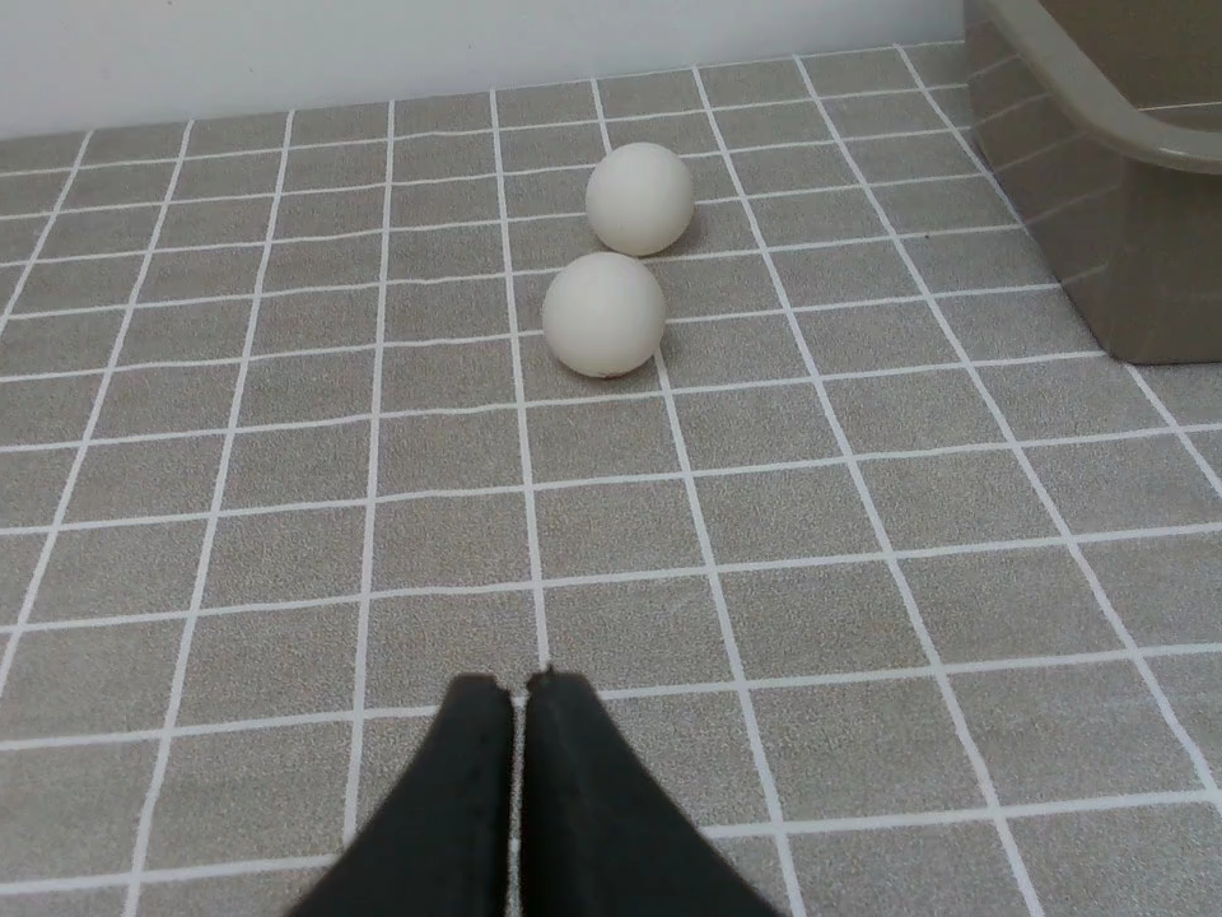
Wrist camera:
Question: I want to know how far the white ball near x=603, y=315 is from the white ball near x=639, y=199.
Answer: about 7.6 centimetres

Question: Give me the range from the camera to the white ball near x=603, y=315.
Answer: about 36.4 centimetres

